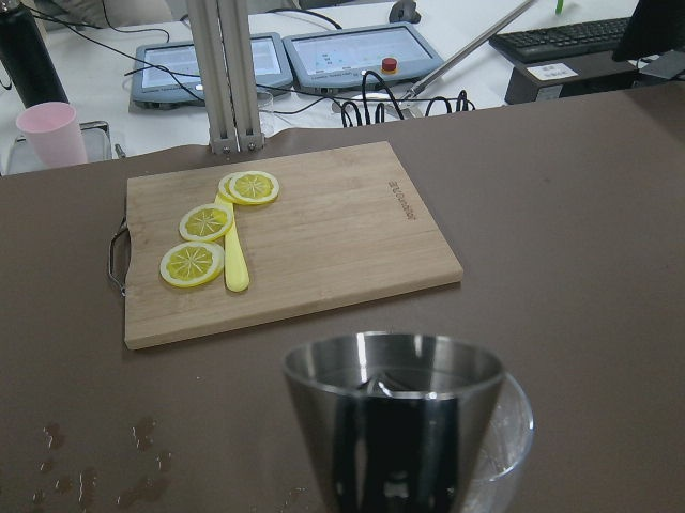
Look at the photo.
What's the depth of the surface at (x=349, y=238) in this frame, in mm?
532 mm.
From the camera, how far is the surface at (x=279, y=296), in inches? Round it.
19 in or so.
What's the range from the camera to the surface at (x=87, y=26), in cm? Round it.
It's about 116 cm away.
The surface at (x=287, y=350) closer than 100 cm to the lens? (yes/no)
Yes.
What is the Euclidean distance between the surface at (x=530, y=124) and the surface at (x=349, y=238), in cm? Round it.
Just about 36 cm.
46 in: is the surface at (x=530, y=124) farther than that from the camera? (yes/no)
No.
